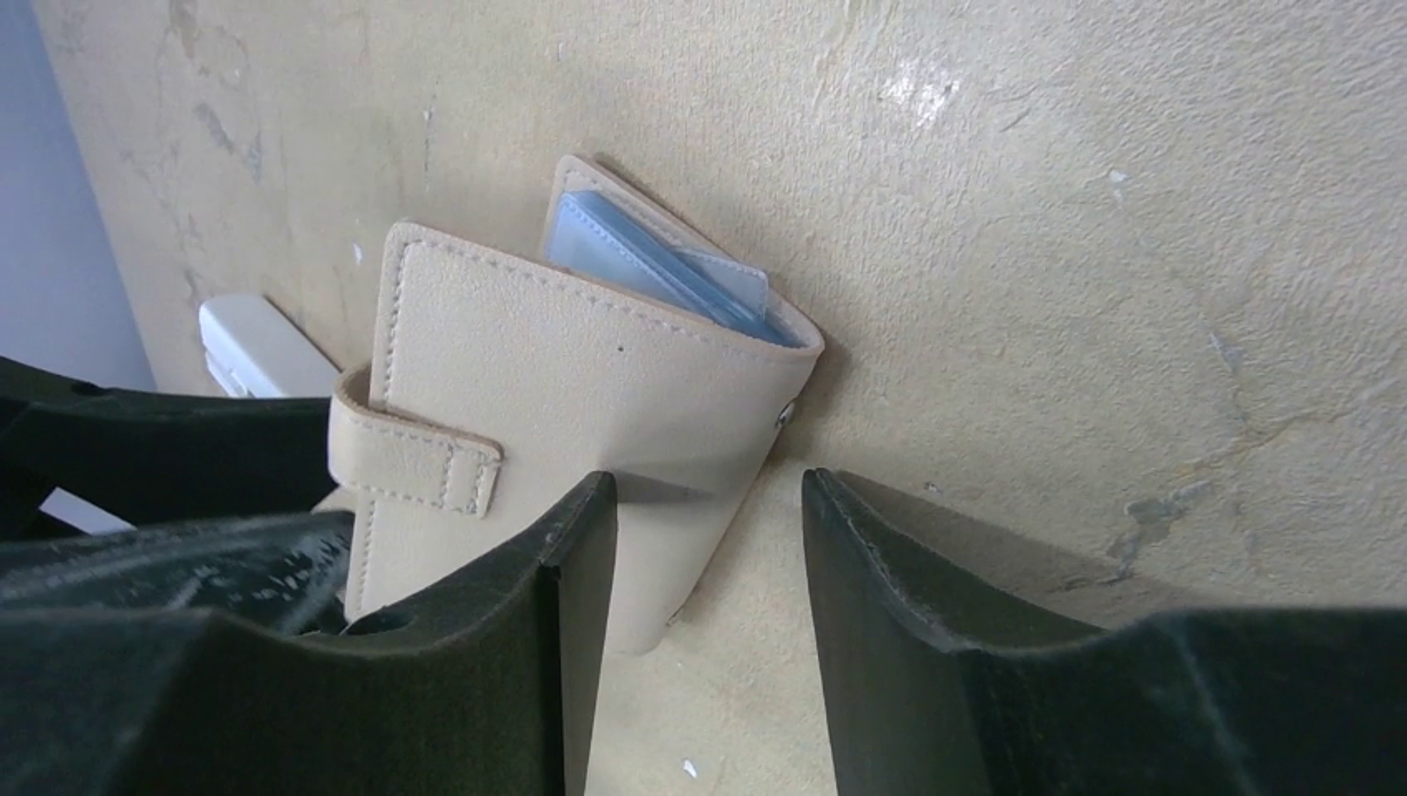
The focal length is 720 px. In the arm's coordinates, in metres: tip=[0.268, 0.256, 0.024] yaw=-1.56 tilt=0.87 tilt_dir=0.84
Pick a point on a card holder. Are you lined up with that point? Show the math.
Card holder: pixel (545, 377)
Where the gripper would land if it went straight down: (709, 483)
Offset right in the picture: about -0.020 m
Offset up in the picture: about 0.024 m
Picture right, in the arm's axes = (cos(yaw), sin(yaw)) = (cos(-1.56), sin(-1.56)) = (0.011, -1.000)
Picture up, in the arm's axes = (-sin(yaw), cos(yaw)) = (1.000, 0.011)
Move = offset right * picture right + offset up * picture up = -0.020 * (0.011, -1.000) + 0.024 * (1.000, 0.011) = (0.024, 0.020) m
Target = tip + move = (0.268, 0.256) + (0.024, 0.020) = (0.292, 0.276) m
Distance to move = sqrt(0.024^2 + 0.020^2) = 0.031 m
Lined up (within 0.02 m)? 0.031 >= 0.02, so no
